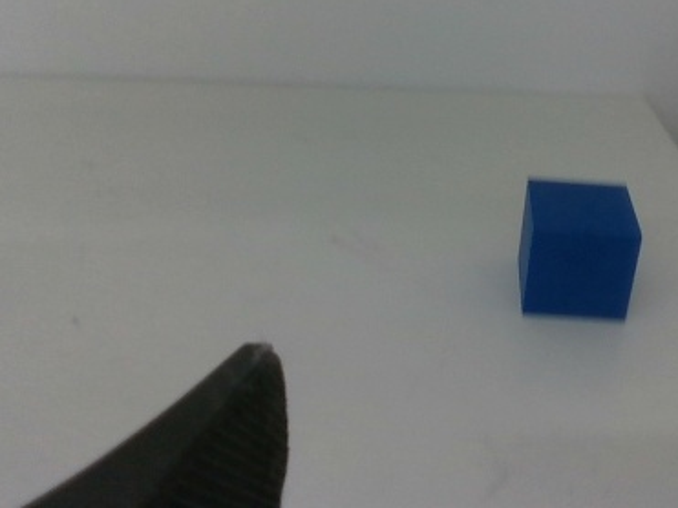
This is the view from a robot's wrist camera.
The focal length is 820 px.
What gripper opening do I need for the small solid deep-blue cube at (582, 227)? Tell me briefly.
To grasp the small solid deep-blue cube at (582, 227), the gripper must open about 5.2 centimeters.
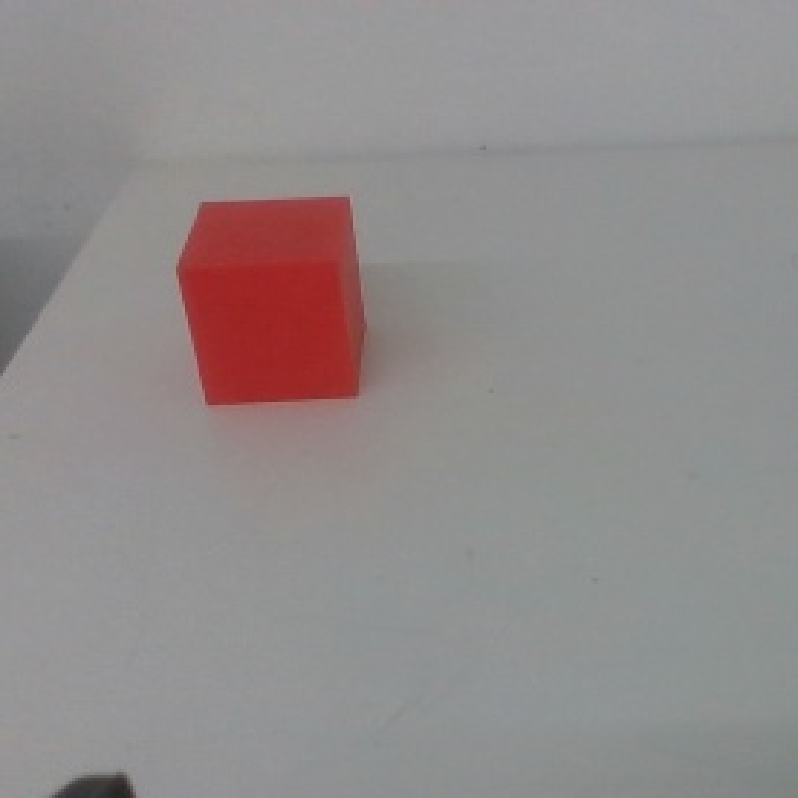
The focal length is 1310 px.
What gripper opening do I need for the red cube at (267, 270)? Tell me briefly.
To grasp the red cube at (267, 270), the gripper must open about 5.4 centimeters.
